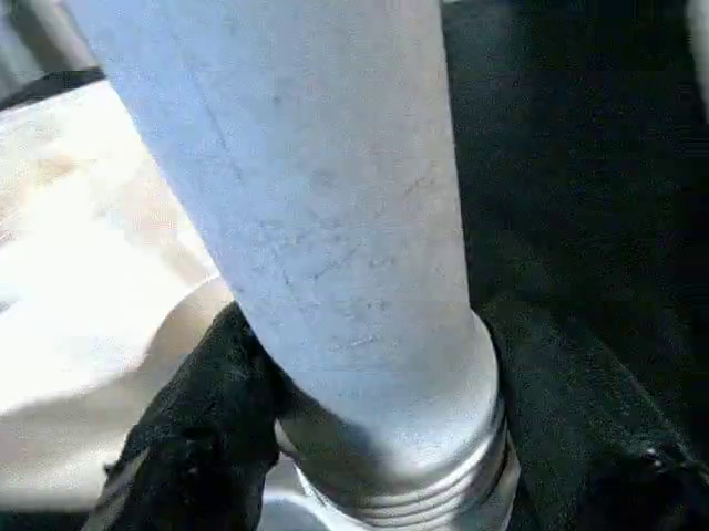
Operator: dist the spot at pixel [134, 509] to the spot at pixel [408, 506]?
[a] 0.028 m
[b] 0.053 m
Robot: b
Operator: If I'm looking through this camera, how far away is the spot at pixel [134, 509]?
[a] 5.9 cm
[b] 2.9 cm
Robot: a
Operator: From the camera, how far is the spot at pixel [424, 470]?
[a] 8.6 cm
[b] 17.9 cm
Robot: a
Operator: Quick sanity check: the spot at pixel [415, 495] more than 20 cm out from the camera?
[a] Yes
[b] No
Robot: b
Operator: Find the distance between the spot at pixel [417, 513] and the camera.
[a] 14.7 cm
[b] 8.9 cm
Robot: b
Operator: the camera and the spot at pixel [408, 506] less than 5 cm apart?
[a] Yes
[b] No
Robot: b
